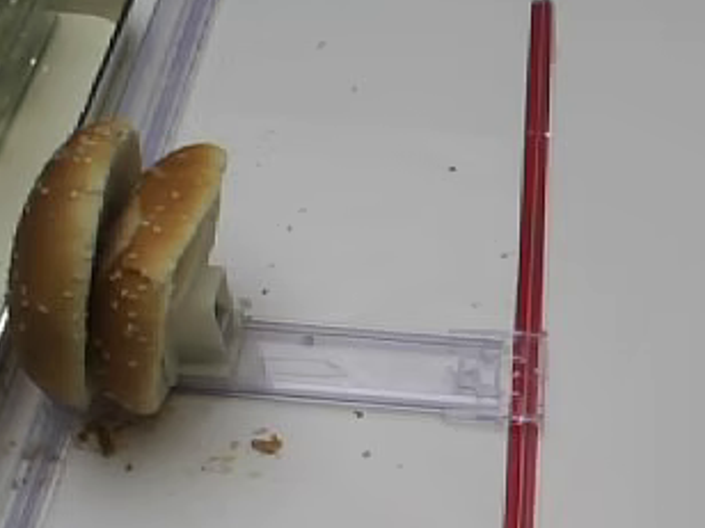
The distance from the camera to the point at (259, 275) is 445 millimetres.
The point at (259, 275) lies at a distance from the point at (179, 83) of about 120 millimetres.
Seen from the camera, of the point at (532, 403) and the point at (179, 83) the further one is the point at (179, 83).
